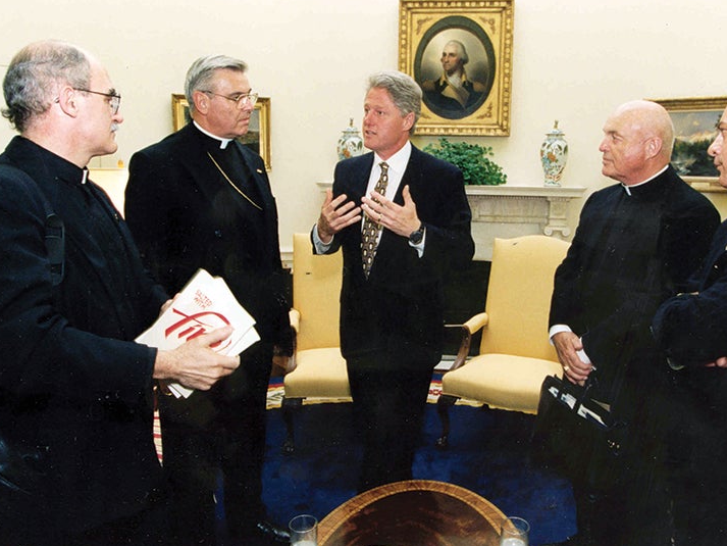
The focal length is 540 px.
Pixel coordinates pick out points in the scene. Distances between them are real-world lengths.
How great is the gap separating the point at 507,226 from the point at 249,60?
142 centimetres

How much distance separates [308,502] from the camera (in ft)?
7.01

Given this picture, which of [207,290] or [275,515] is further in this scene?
[275,515]

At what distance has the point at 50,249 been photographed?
3.54 ft

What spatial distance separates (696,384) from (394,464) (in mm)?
1089

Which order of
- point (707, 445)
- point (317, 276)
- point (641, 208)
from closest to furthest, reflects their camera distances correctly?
point (707, 445), point (641, 208), point (317, 276)

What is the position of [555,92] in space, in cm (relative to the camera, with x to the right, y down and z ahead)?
(78, -73, 215)

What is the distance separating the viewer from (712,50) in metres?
1.69

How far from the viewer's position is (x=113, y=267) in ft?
4.12

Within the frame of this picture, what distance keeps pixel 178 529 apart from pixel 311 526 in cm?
91

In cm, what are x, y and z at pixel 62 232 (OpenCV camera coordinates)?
(-59, -8, 109)

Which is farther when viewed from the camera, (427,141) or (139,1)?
(427,141)

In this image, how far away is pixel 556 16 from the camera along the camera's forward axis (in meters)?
2.09

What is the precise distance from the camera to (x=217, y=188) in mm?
1739

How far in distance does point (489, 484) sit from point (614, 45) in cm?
178

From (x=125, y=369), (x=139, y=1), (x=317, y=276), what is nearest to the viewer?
(x=125, y=369)

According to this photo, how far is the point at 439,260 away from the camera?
6.00 feet

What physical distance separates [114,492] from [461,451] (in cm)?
169

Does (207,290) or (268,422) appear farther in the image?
(268,422)

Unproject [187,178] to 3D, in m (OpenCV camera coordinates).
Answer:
(-0.54, -0.29, 1.71)

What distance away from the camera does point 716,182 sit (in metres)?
1.60

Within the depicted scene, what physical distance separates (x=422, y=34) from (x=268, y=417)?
210 centimetres

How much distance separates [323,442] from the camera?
264cm
